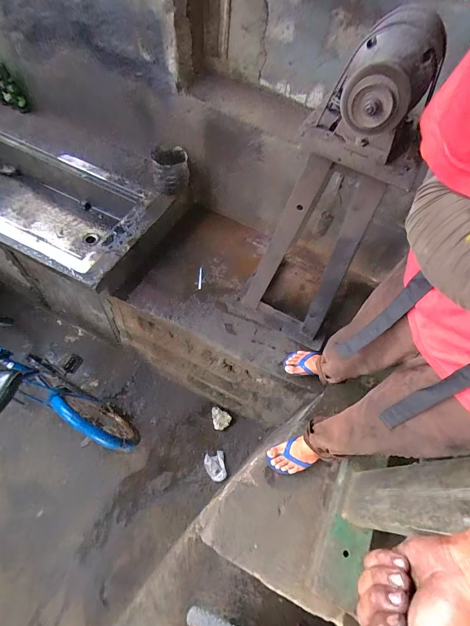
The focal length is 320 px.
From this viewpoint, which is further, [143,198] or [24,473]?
[24,473]

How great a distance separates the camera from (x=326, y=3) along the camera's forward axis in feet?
3.419

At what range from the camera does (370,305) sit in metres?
0.692

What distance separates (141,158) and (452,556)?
192.9 cm

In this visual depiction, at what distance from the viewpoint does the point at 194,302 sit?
147.0 centimetres

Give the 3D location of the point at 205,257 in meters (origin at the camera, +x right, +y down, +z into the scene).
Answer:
(-0.157, -0.298, 1.707)

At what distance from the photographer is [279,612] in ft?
5.082

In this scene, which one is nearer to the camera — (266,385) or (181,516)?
(266,385)

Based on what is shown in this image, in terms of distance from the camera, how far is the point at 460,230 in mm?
224

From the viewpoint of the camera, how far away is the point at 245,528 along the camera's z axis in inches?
40.70

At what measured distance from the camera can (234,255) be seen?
5.684 ft

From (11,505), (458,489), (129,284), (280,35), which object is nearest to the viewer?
(458,489)

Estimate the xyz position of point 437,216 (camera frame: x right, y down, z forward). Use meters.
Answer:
(0.160, -0.077, 0.252)

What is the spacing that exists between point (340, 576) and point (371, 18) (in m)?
1.768

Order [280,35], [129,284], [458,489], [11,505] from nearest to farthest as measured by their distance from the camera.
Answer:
1. [458,489]
2. [280,35]
3. [129,284]
4. [11,505]

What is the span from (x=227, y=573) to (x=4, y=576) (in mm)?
1136

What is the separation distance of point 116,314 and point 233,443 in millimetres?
1076

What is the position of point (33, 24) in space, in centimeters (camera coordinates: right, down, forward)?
(-95.8, -136.9, 151.5)

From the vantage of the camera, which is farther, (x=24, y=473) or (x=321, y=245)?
(x=24, y=473)

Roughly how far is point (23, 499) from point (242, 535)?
57.24 inches

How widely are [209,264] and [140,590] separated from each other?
1.668 m

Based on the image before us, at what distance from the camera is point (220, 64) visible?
1.328m

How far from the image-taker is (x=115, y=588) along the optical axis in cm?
161.6
